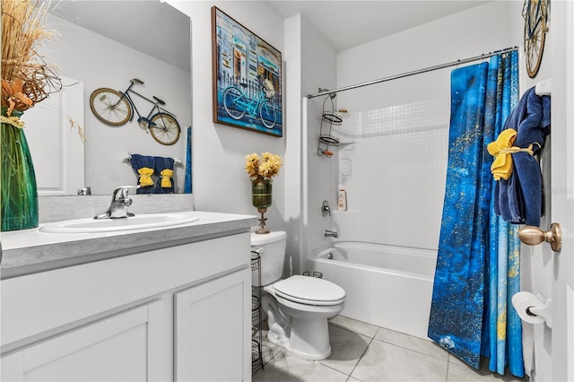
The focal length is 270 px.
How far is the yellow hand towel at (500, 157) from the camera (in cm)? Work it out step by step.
Opposite edges: (505, 129), (499, 180)
Actual size ≈ 22.4 cm
Size in pixels = sqrt((505 - 499)^2 + (180 - 129)^2) = 51 px
Depth = focal length * actual size / size in pixels = 270 * 22.4 / 51 = 118.6 cm
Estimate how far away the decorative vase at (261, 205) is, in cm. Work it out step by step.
Opposite edges: (261, 177), (261, 234)
Actual size ≈ 39.2 cm
Size in pixels = 234 - 177 = 57 px
Depth = focal length * actual size / size in pixels = 270 * 39.2 / 57 = 185.7 cm
